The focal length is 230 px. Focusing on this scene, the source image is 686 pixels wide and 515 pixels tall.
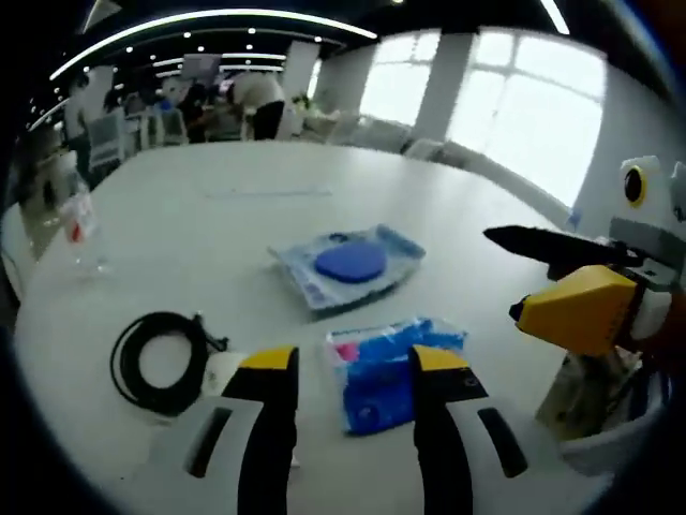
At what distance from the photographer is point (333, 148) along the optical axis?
3.226ft

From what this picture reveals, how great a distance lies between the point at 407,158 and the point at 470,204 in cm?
62.1

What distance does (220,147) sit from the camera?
2.389ft

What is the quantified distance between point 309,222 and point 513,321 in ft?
1.27

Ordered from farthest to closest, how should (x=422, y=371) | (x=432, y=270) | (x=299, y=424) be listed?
(x=432, y=270)
(x=299, y=424)
(x=422, y=371)

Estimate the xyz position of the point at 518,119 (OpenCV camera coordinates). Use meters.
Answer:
(1.697, -1.354, 1.577)

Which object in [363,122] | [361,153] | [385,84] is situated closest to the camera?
[361,153]

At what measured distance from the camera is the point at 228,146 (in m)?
0.75

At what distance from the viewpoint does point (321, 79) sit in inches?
209.13

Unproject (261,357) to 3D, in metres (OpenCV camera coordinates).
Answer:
(-0.042, 0.048, 0.090)

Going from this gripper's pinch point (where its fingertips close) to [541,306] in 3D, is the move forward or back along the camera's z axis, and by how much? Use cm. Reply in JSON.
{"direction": "back", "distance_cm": 8.1}

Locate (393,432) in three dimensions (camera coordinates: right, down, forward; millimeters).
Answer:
(35, 155, 148)

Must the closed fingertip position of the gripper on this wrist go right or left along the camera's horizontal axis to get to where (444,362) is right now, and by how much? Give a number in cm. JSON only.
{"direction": "right", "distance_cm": 4.1}

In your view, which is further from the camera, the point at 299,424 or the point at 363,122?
the point at 363,122

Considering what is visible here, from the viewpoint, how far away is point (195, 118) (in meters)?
1.60

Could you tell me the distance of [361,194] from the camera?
0.56m

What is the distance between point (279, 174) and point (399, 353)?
0.53 m

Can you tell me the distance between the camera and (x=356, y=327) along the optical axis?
237mm

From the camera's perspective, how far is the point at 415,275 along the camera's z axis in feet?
1.10

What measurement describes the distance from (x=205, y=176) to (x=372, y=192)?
448 mm

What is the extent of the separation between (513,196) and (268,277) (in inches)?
70.30

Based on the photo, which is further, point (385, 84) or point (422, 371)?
point (385, 84)

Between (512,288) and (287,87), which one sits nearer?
(512,288)

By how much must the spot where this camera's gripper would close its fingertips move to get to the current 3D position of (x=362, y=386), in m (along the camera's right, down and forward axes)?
(0.010, 0.056, 0.033)

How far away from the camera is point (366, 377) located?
6.08 inches

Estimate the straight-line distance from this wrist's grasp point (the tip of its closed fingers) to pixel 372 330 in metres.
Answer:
0.12

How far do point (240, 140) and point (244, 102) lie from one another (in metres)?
0.66
